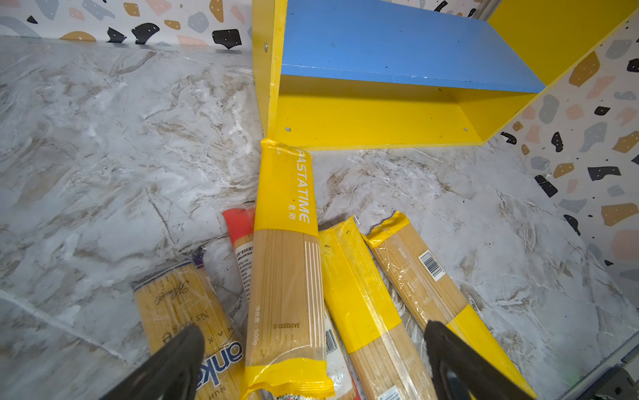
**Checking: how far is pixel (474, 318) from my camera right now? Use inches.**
12.3

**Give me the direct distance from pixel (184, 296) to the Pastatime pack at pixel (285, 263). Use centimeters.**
10.9

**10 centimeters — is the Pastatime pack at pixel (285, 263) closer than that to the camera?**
no

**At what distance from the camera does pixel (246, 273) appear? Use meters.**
0.269

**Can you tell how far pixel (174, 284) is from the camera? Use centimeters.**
23.9

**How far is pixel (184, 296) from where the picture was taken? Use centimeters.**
23.7

